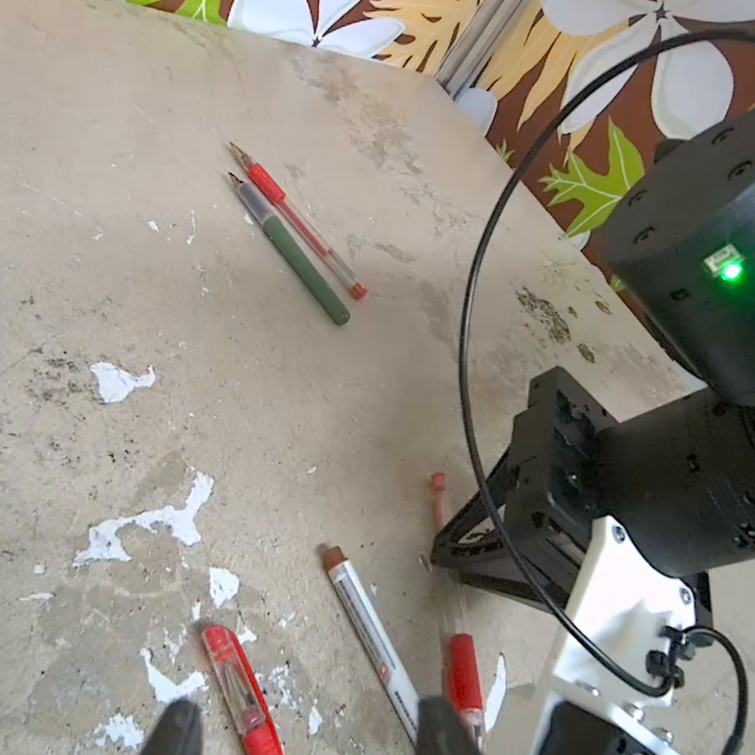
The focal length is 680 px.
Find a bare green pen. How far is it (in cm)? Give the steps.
Position in the image: (262, 209)
Edges: (234, 174), (346, 323)
Size in pixels = √((346 - 234)² + (323 - 174)²) = 186 px
Actual size ≈ 12.0 cm
Depth = focal length × actual size / size in pixels = 680 × 12.0 / 186 = 43.9 cm
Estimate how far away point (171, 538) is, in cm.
27.3
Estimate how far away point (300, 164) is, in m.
0.51
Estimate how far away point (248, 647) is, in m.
0.26
